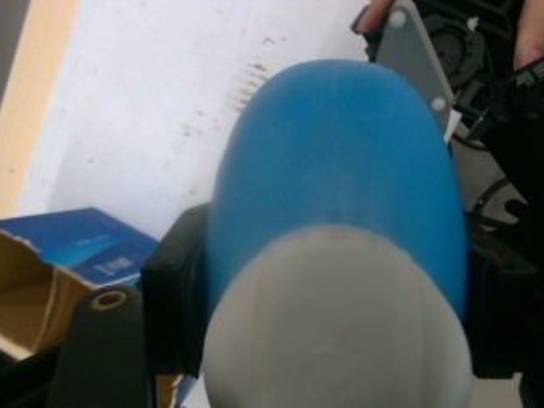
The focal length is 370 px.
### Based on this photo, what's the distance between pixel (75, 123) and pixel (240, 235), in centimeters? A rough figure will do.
about 53 cm

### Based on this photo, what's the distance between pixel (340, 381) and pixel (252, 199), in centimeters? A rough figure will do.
about 3 cm

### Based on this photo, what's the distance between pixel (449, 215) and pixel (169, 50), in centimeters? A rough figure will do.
about 48 cm

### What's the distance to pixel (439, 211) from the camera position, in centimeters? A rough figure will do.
about 7 cm

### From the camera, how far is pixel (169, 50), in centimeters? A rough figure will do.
about 47 cm

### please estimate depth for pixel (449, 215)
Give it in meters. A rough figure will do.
about 0.07 m

